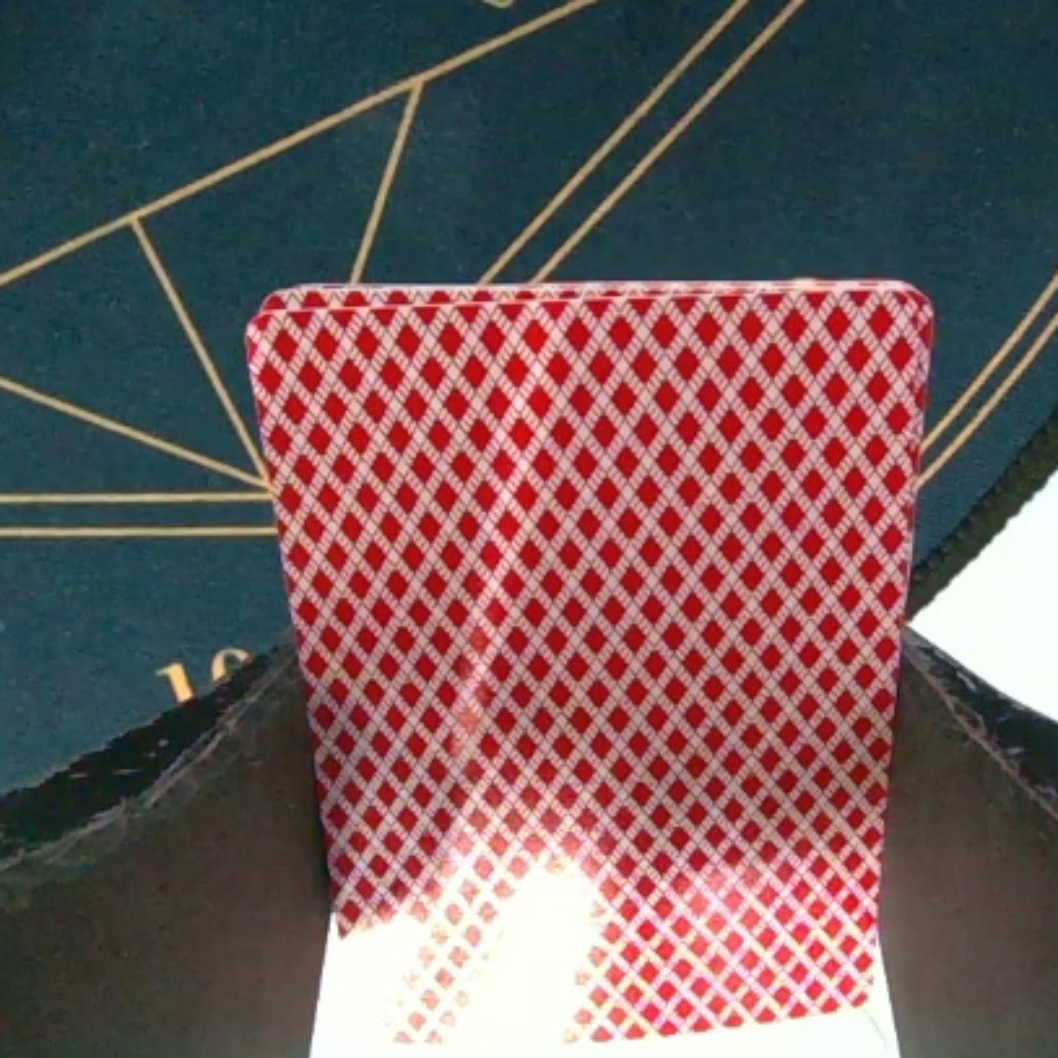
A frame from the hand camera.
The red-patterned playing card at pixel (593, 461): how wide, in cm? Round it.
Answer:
about 6 centimeters
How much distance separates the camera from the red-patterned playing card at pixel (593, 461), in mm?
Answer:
about 107 millimeters
